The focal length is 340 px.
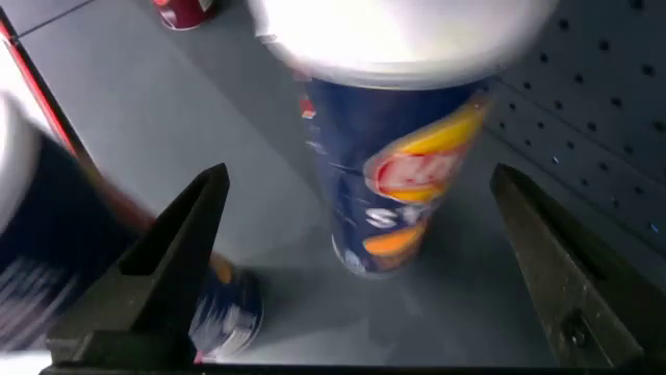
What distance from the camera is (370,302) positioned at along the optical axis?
230 mm

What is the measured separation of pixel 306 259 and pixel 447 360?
0.112 meters

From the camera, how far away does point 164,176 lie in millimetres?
296

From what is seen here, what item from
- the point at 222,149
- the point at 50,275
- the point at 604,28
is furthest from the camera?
the point at 222,149

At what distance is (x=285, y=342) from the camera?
222 millimetres

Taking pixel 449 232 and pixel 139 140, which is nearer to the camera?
pixel 449 232

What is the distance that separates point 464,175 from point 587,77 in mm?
99

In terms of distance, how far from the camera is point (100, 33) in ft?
1.333

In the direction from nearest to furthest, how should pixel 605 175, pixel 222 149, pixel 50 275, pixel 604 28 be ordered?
pixel 50 275
pixel 604 28
pixel 605 175
pixel 222 149

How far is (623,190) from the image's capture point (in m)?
0.226

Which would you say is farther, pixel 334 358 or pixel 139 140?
pixel 139 140

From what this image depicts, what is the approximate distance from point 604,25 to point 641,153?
8.2 centimetres

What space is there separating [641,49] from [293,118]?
0.239 meters

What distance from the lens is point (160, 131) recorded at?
1.055 feet

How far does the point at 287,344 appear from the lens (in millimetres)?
221

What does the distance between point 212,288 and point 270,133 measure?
17.2 cm

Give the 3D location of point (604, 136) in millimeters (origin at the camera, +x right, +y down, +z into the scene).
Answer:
(174, -34, 215)

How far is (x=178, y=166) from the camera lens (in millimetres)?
301

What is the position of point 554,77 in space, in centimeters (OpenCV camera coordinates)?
(14.4, -7.2, 21.8)

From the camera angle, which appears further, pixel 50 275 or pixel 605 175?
pixel 605 175

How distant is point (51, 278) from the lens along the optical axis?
9.1 centimetres

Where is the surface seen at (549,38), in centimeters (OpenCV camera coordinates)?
(13.4, -9.2, 20.6)

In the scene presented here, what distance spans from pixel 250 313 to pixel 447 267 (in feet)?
0.444
